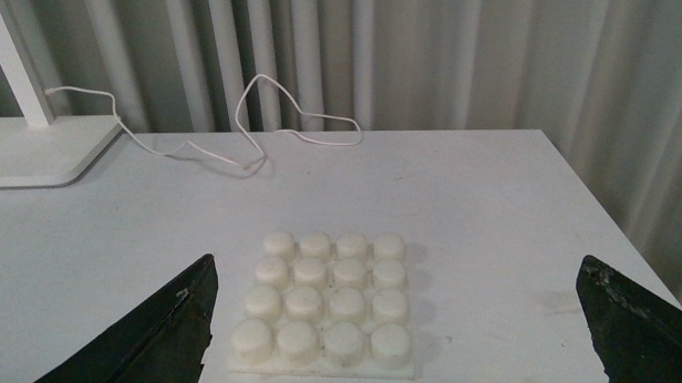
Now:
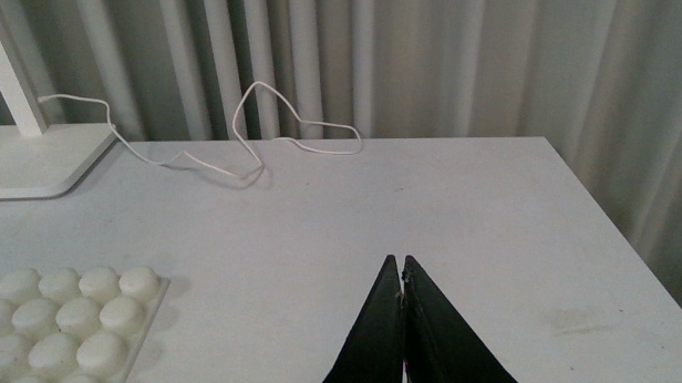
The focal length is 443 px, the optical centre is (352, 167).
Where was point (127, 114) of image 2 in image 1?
[132, 106]
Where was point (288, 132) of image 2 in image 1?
[289, 124]
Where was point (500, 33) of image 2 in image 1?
[498, 28]
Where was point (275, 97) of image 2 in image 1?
[277, 90]
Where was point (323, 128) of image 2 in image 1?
[324, 121]
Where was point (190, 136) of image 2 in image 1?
[194, 128]
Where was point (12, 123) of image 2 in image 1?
[20, 115]
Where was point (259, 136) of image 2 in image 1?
[261, 128]
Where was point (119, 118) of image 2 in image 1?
[124, 111]
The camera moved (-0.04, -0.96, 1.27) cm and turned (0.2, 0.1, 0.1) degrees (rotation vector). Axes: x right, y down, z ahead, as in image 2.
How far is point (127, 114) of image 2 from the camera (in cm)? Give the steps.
In image 1: (132, 106)
Lens distortion: small
Corrected for the turn = (132, 106) rotated by (-0.2, -0.1, -0.1) degrees = (131, 108)
Disparity in y = 108 - 114 = -6 px, too small to triangulate
Estimated depth ≈ 59.9 cm
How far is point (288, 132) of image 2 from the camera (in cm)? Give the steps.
In image 1: (289, 124)
Lens distortion: small
Corrected for the turn = (289, 124) rotated by (-0.2, -0.1, -0.1) degrees = (288, 126)
Disparity in y = 126 - 132 = -6 px, too small to triangulate
Estimated depth ≈ 60.5 cm
